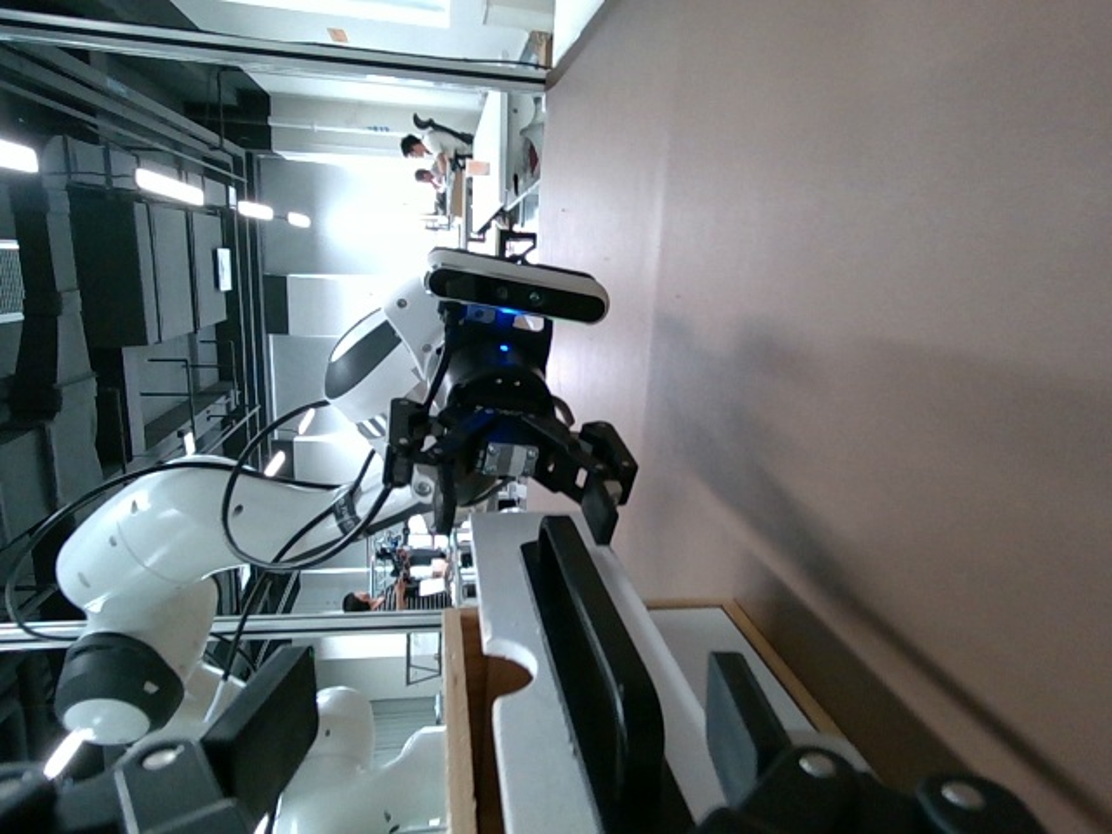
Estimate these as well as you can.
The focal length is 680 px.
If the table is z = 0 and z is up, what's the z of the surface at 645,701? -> 5.8 inches
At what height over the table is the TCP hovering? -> 7.3 inches
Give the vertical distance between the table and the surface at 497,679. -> 6.7 inches
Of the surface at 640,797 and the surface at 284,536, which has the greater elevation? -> the surface at 284,536
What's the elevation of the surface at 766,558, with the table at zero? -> 0.0 inches
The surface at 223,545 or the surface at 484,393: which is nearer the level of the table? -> the surface at 484,393
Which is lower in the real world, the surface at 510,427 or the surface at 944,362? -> the surface at 944,362
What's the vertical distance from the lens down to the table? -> 8.1 inches
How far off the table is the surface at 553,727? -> 6.5 inches
